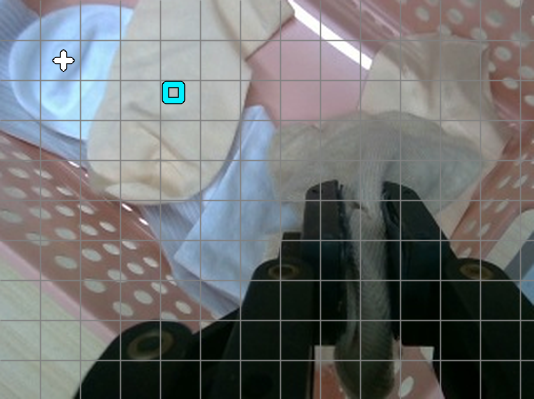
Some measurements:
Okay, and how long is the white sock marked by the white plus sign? 70 mm.
